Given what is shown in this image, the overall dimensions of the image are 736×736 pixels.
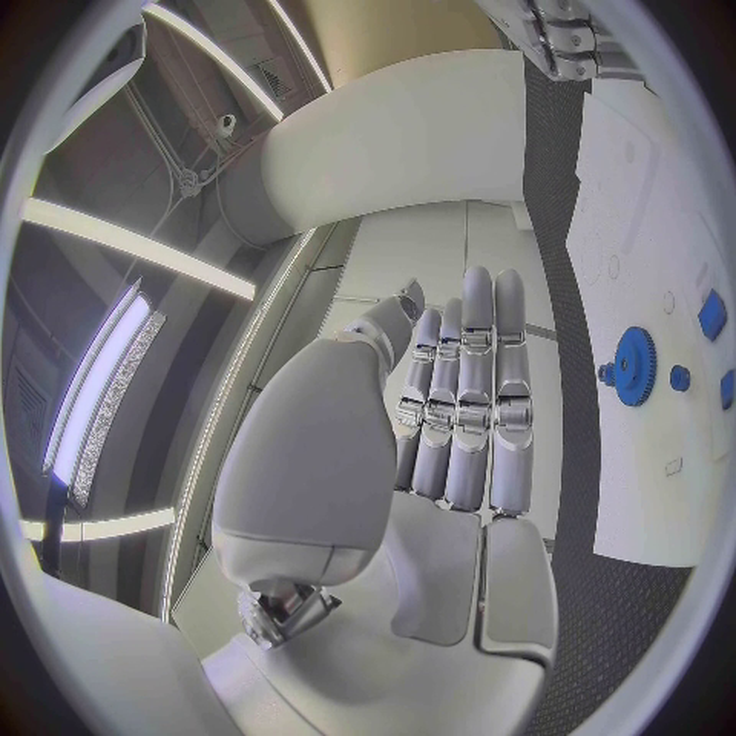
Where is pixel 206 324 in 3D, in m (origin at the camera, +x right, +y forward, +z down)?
(-1.326, 1.336, -0.270)

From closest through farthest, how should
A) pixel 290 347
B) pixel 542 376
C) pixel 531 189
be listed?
pixel 531 189
pixel 542 376
pixel 290 347

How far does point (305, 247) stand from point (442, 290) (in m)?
1.169

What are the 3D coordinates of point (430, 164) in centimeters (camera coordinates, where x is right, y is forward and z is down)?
(26.6, 74.2, -72.8)

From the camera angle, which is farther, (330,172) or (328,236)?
(328,236)

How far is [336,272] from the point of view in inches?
59.21

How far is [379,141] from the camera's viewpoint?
2.414 ft

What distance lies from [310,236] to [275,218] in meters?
0.326

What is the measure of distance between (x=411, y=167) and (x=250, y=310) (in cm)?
121.6

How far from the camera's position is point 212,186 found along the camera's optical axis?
1144mm

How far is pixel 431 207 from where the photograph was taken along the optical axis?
1.299m

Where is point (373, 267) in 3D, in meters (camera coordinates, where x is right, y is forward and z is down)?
(0.015, 1.282, -0.516)

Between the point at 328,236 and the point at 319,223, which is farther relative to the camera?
the point at 328,236

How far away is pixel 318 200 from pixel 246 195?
0.612 meters

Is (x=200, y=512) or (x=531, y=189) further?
(x=200, y=512)

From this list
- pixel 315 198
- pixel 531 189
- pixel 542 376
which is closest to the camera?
pixel 531 189

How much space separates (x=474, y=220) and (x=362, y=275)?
0.828 meters

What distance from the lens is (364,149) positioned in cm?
78.0

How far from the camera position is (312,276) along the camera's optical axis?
1600 millimetres

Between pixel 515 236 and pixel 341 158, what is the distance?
1105mm

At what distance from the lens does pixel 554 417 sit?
713mm

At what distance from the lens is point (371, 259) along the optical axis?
130.9 cm

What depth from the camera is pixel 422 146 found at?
0.694 m
